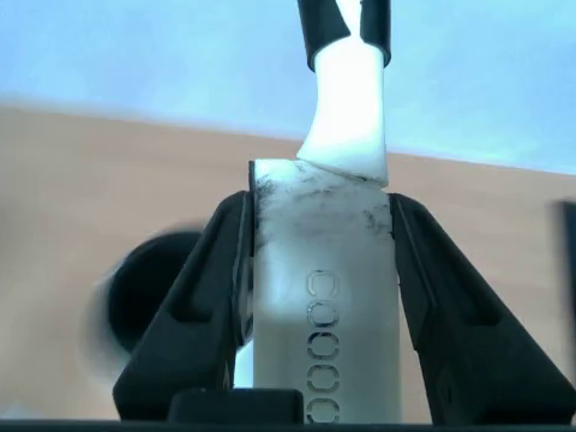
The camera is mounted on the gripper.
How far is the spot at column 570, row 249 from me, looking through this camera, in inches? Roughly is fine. The camera is 21 inches from the spot at column 570, row 249.
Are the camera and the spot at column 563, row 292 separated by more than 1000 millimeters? no
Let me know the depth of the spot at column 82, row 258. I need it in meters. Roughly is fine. The camera is 0.63 meters from the spot at column 82, row 258.
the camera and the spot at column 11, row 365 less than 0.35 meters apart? no
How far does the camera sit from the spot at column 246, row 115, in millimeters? 790 millimeters from the camera.
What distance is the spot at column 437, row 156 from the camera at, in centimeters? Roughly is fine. About 69 centimeters.
